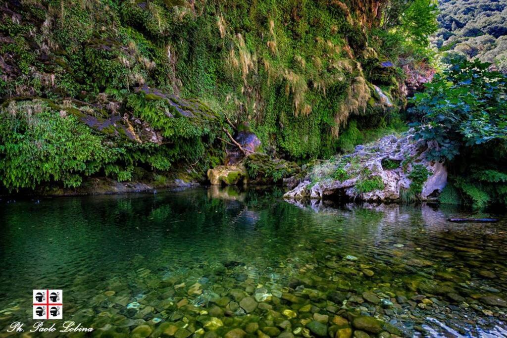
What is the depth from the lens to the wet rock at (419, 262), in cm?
279.5
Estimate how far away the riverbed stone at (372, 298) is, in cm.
209.4
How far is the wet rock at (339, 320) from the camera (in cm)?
180.4
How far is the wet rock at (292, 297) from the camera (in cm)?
211.5
